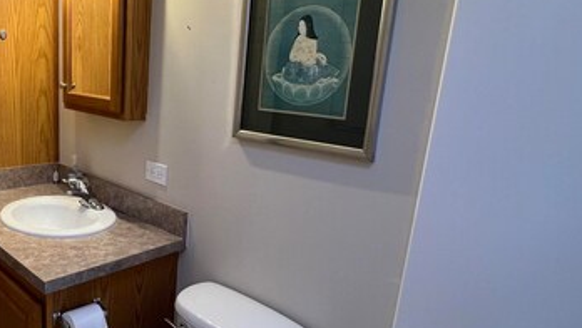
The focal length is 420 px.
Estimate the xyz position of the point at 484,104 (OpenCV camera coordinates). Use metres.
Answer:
(0.31, -0.10, 0.81)

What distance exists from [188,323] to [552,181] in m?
0.96

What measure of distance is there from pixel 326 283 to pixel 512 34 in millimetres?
748

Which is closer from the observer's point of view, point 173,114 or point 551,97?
point 551,97

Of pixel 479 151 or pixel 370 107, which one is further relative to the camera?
pixel 370 107

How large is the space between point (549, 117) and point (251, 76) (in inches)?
30.3

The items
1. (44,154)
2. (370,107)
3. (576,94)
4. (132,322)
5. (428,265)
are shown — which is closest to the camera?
(576,94)

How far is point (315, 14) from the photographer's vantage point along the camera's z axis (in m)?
1.18

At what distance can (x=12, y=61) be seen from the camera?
171 centimetres

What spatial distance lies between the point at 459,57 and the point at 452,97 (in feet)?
0.23

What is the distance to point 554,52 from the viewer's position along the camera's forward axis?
2.49ft

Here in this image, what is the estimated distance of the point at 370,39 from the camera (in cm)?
111

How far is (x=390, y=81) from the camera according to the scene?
1096 millimetres

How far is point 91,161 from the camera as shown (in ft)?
6.08

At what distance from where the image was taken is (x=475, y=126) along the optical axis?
32.5 inches

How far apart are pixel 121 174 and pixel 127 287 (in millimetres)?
569

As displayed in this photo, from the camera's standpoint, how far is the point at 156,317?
1.50 m

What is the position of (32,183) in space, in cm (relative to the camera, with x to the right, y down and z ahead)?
(-131, 10, 191)

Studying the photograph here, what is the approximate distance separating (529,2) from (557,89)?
145mm

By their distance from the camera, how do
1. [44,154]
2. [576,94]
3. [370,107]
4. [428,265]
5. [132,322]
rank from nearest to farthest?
1. [576,94]
2. [428,265]
3. [370,107]
4. [132,322]
5. [44,154]

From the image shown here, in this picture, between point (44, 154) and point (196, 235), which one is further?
point (44, 154)

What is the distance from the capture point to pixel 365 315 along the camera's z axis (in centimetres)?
118

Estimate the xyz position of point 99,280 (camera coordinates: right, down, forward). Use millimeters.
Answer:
(-619, 376, 1258)
